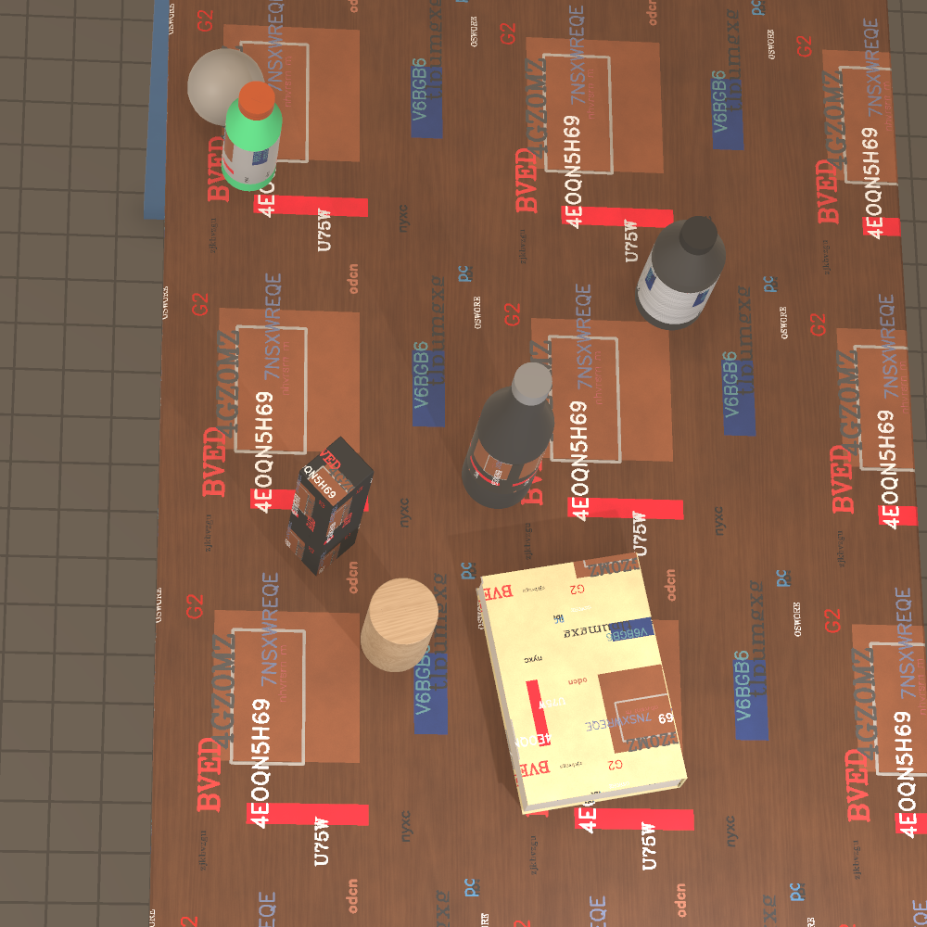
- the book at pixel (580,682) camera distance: 2.65 m.
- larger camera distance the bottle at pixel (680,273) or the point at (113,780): The point at (113,780).
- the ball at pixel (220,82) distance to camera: 2.76 m.
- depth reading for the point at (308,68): 2.84 m.
